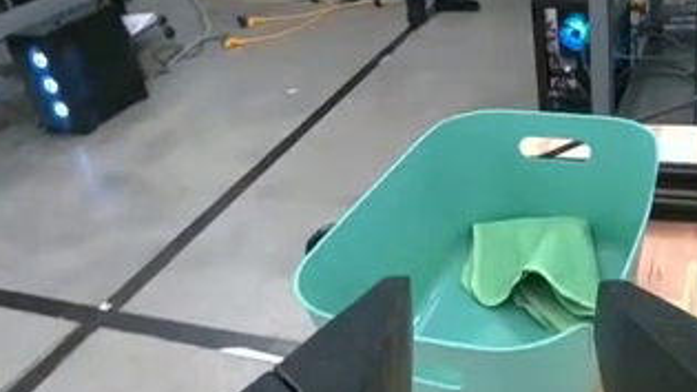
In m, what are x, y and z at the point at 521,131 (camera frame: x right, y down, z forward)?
(0.148, -0.055, 0.596)

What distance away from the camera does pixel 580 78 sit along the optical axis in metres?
2.407

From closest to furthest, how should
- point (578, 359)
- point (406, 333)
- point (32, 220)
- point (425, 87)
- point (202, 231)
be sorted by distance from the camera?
point (406, 333) < point (578, 359) < point (202, 231) < point (32, 220) < point (425, 87)

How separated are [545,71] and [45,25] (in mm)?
2341

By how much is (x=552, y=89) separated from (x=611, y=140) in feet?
6.833

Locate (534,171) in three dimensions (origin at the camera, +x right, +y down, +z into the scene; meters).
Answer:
(0.161, -0.021, 0.602)

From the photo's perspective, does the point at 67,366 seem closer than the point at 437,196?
No

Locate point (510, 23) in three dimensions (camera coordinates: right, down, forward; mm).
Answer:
(886, -943, 3817)

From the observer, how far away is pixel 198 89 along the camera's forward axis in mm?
3830

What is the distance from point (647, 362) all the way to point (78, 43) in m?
3.746

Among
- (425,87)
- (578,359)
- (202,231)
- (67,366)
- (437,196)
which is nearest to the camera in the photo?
(578,359)

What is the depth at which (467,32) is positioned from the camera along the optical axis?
12.481 ft

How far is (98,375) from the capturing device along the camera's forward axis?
78.53 inches

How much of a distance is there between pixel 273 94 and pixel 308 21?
1.163 meters

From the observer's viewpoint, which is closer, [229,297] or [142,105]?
[229,297]

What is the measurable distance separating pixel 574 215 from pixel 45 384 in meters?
1.795

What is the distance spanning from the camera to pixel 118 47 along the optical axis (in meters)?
3.726

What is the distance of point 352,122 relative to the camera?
10.115 feet

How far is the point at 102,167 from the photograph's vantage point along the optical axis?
3.210 meters

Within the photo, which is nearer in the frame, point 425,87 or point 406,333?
point 406,333

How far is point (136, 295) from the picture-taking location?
229.5cm

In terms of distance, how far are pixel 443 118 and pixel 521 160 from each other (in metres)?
2.372

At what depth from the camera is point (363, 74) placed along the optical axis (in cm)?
356.3
